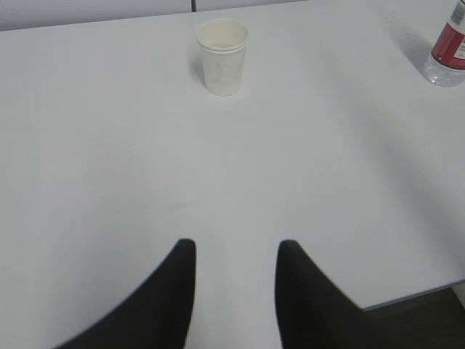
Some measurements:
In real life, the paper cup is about 4 in long.
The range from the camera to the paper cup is 20 in.
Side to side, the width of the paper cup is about 2 in.
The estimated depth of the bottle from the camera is 21 in.
